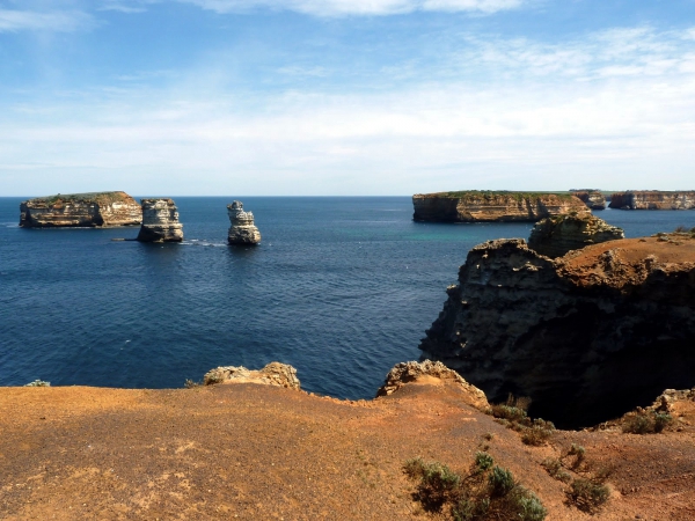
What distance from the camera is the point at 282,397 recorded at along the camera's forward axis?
2127 centimetres

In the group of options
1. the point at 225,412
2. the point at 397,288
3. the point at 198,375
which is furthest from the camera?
the point at 397,288

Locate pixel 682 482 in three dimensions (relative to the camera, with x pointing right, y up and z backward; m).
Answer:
(10.68, -7.07, -15.37)

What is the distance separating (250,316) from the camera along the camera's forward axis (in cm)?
5619

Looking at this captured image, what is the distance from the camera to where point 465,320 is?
35.3 metres

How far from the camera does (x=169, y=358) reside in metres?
42.8

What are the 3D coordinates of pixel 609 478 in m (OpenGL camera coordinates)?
(8.74, -7.28, -16.08)

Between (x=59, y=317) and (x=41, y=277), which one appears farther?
(x=41, y=277)

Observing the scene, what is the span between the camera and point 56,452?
592 inches

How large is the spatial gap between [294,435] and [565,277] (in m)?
21.8

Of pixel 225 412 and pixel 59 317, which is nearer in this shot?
pixel 225 412

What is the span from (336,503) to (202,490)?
3.80 m

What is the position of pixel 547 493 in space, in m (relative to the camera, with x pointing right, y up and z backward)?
(6.39, -7.46, -15.42)

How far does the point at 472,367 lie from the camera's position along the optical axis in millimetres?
34781

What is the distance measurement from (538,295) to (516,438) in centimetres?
1523

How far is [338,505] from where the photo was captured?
13766mm

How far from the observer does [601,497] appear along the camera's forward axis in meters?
14.8

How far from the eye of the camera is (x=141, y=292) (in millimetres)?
67125

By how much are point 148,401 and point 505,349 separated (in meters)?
23.1

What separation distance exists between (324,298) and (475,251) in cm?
3271

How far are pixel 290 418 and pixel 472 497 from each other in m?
7.36

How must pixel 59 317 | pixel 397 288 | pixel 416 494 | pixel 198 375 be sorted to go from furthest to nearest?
pixel 397 288
pixel 59 317
pixel 198 375
pixel 416 494

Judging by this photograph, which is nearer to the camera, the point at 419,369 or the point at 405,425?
the point at 405,425
